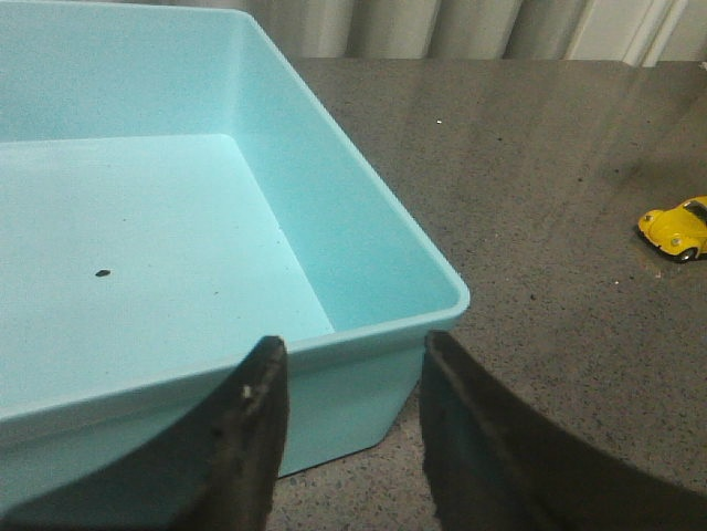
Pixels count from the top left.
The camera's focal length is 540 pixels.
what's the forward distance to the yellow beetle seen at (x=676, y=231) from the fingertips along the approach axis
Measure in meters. 0.331 m
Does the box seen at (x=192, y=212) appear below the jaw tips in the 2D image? No
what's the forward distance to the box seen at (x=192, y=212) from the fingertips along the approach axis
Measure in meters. 0.258 m
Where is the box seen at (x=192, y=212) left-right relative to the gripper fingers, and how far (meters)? Left: 0.106 m
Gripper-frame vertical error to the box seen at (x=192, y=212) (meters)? Down: 0.039 m
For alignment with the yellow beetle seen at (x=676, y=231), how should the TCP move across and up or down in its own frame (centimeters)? Right: 27.3 cm / down: 7.9 cm
